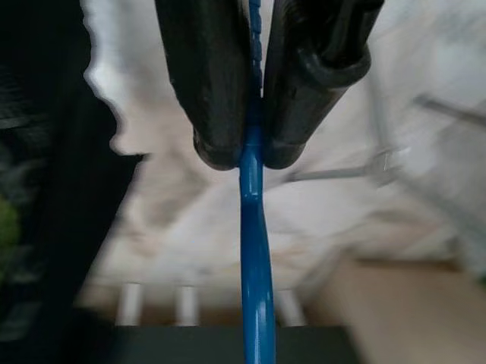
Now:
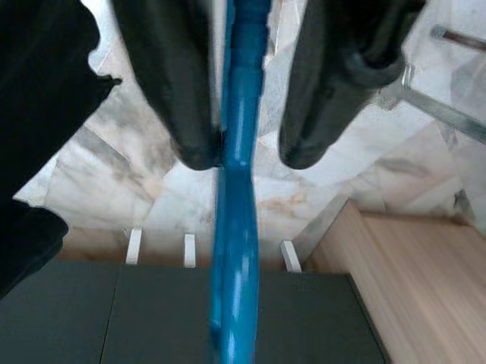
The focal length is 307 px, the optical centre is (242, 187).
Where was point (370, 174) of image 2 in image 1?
[364, 225]
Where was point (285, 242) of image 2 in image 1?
[286, 292]
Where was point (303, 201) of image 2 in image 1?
[300, 252]
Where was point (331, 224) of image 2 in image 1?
[328, 272]
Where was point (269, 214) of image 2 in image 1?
hidden
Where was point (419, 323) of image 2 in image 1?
out of view
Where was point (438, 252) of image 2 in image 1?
[436, 302]
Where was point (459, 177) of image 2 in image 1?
[451, 224]
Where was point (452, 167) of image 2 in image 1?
[444, 216]
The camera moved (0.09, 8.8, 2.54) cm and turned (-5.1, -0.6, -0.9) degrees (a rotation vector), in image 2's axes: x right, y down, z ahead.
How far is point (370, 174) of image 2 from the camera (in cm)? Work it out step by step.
Match in image 1: (364, 225)
Lens distortion: small
With the camera's turn undone = (364, 225) rotated by (5.1, 0.6, 0.9) degrees = (366, 200)
Parallax in y = 200 - 174 = 26 px
Pixels from centre = 200 - 187 = 13 px
Depth = (focal length · move down - pixels from centre · move ahead) / parallax = (307 · 8.8 - 13 · 2.54) / 26 = (2701.6 - 33.02) / 26 = 2668.58 / 26 = 102.6 cm
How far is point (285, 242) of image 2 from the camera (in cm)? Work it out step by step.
Match in image 1: (286, 292)
Lens distortion: small
With the camera's turn undone = (286, 292) rotated by (5.1, 0.6, 0.9) degrees = (287, 263)
Parallax in y = 263 - 242 = 21 px
Pixels from centre = 263 - 187 = 76 px
Depth = (focal length · move down - pixels from centre · move ahead) / parallax = (307 · 8.8 - 76 · 2.54) / 21 = (2701.6 - 193.04) / 21 = 2508.56 / 21 = 119.5 cm
